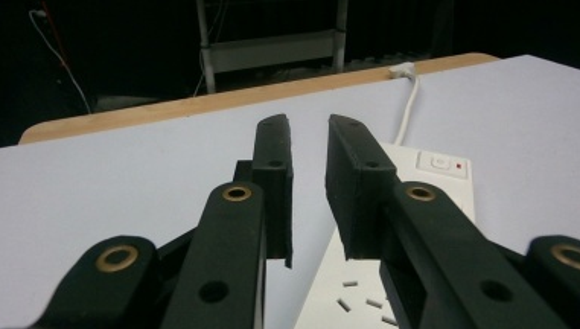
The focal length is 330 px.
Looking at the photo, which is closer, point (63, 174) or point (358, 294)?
point (358, 294)

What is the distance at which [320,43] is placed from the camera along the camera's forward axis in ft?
6.251

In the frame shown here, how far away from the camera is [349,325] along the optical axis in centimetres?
16.5

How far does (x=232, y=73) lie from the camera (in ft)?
6.214

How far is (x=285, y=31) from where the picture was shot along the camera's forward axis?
1.946 meters

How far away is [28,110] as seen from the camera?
47.91 inches

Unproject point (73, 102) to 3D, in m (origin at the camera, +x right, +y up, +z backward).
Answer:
(-0.966, 0.276, -1.446)

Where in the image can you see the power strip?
(436, 178)

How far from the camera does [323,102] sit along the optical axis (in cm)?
43.8

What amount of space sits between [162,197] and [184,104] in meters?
0.228

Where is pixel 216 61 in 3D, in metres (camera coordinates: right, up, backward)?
(-0.400, 0.561, -1.786)

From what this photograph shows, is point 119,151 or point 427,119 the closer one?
point 119,151

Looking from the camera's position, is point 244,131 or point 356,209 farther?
point 244,131

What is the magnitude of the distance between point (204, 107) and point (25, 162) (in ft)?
0.698

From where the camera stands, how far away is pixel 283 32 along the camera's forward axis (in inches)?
75.86

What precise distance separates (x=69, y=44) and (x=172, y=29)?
1.768 feet

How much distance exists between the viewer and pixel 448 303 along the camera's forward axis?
0.172ft

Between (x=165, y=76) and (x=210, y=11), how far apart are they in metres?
0.453
